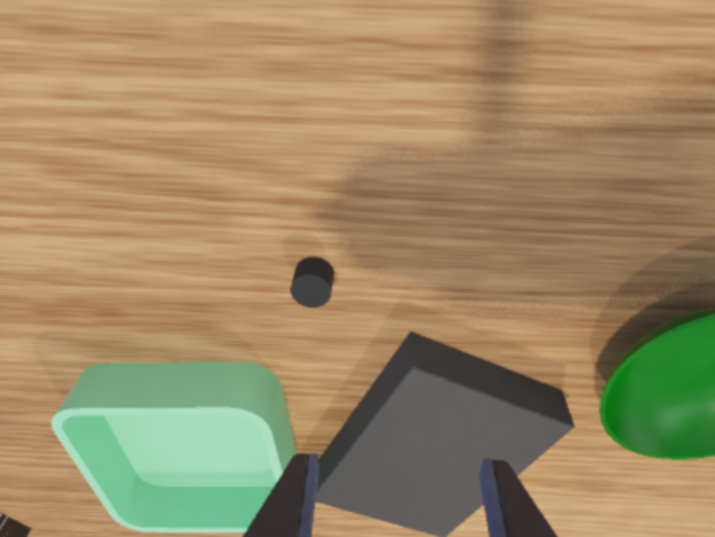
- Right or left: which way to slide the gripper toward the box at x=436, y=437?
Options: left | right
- right
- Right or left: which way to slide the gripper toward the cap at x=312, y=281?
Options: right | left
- left
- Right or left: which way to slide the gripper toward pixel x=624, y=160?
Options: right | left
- right
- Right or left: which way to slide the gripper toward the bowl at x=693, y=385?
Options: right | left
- right
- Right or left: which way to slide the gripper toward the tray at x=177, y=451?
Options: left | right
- left
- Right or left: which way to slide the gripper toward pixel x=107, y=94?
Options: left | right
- left
